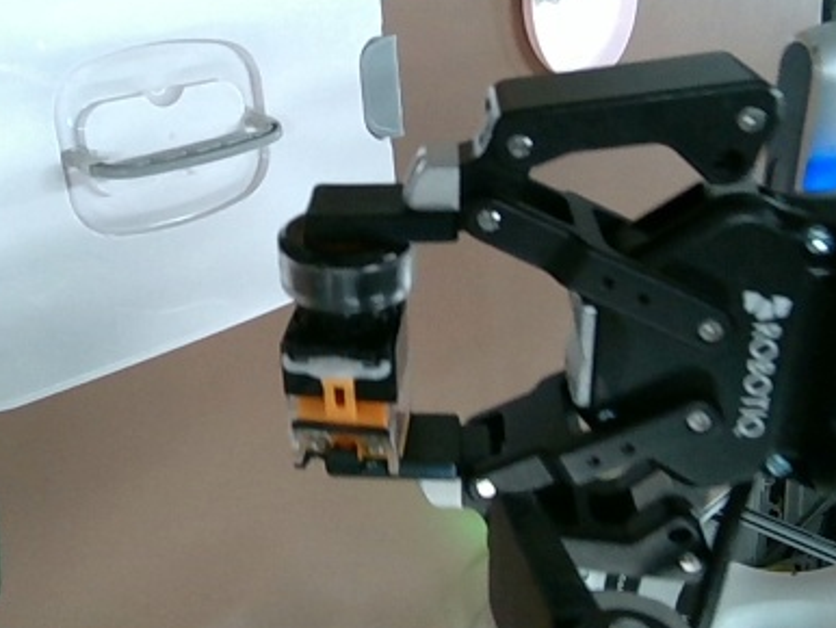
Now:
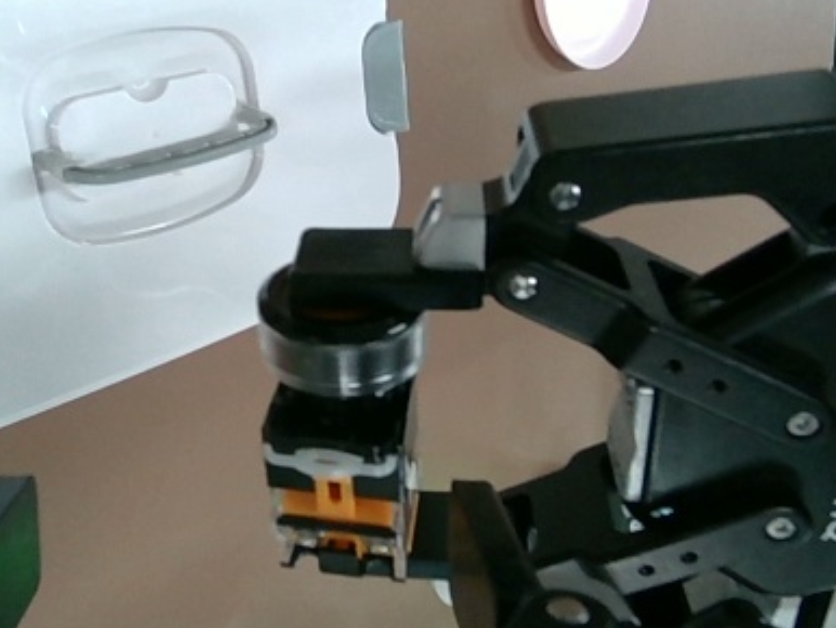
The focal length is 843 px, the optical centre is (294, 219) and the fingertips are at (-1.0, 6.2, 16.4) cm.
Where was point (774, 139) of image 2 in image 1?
[675, 100]
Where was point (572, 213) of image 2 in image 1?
[526, 160]
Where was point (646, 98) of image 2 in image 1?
[587, 74]
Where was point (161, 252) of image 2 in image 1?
[178, 243]
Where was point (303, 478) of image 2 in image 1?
[314, 383]
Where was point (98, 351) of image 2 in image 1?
[122, 333]
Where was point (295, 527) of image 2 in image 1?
[307, 430]
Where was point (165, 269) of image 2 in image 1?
[182, 259]
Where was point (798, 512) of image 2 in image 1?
[712, 406]
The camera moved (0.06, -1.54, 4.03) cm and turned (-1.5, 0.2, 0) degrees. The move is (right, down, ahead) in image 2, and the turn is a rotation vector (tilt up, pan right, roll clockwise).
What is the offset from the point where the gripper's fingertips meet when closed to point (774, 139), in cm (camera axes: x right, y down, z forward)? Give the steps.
In image 1: (675, 100)
Lens distortion: small
Without the rotation = (675, 100) rotated by (1.5, -0.2, 0) degrees = (673, 78)
Parallax in x = 673 - 774 = -101 px
Pixels from centre = 673 - 294 = 379 px
Depth = (focal length * move right - pixels from centre * move ahead) / parallax = (843 * 0.06 - 379 * 4.03) / (-101) = (50.58 - 1527.37) / (-101) = -1476.79 / (-101) = 14.6 cm
Right of the camera = (x - centre x) * depth / focal length = (774 - 294) * 14.6 / 843 = 8.3 cm
Down from the camera = (y - centre y) * depth / focal length = (139 - 219) * 14.6 / 843 = -1.4 cm
From the fingertips = (right, down, depth) - fingertips = (8.3, -1.4, 14.6) - (-1.0, 6.2, 16.4) = (9.3, -7.6, -1.8) cm
Is that point where the fingertips would close? no
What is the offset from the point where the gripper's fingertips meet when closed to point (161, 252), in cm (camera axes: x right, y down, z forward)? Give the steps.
In image 1: (178, 243)
Lens distortion: small
Without the rotation = (178, 243) rotated by (1.5, -0.2, 0) degrees = (175, 221)
Parallax in y = 221 - 252 = -31 px
Pixels from centre = 221 - 219 = 2 px
Depth = (focal length * move down - pixels from centre * move ahead) / parallax = (843 * (-1.54) - 2 * 4.03) / (-31) = (-1298.22 - 8.06) / (-31) = -1306.28 / (-31) = 42.1 cm
Right of the camera = (x - centre x) * depth / focal length = (161 - 294) * 42.1 / 843 = -6.6 cm
Down from the camera = (y - centre y) * depth / focal length = (252 - 219) * 42.1 / 843 = 1.6 cm
From the fingertips = (right, down, depth) - fingertips = (-6.6, 1.6, 42.1) - (-1.0, 6.2, 16.4) = (-5.6, -4.6, 25.7) cm
Is that point where the fingertips would close? no
